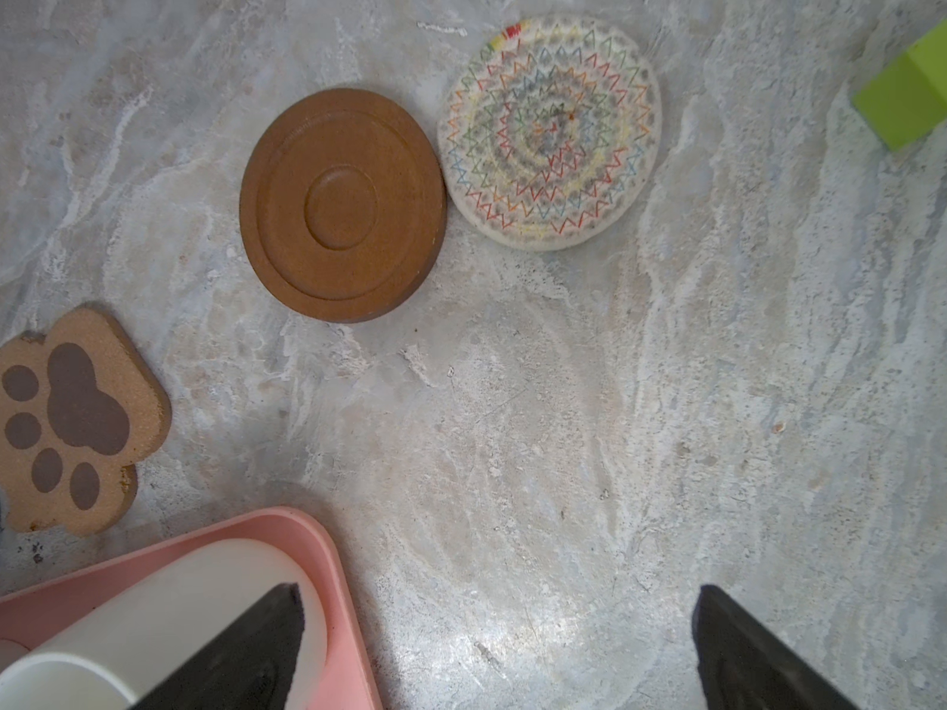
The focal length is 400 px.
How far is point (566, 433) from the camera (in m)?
0.198
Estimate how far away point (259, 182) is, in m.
0.209
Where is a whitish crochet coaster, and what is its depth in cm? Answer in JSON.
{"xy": [548, 130], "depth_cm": 19.9}
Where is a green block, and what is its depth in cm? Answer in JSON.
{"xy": [938, 76], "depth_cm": 15.3}
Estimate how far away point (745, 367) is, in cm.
18.8
